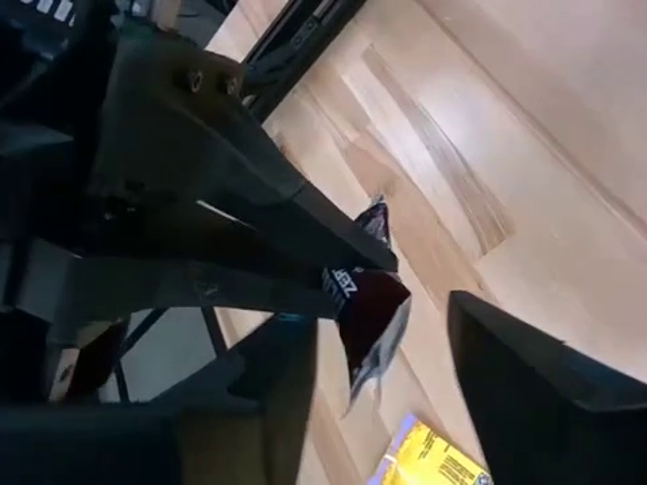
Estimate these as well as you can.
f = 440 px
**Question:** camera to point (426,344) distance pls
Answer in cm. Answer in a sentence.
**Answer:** The range from the camera to point (426,344) is 33.6 centimetres.

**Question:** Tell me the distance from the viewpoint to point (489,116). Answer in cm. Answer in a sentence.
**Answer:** The distance between the lens and point (489,116) is 33.1 centimetres.

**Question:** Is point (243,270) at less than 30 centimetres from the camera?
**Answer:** Yes.

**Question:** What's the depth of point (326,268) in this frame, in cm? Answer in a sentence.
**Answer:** The depth at point (326,268) is 11.7 centimetres.

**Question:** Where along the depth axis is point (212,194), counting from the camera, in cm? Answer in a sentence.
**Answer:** The z-distance from the camera to point (212,194) is 10.7 centimetres.

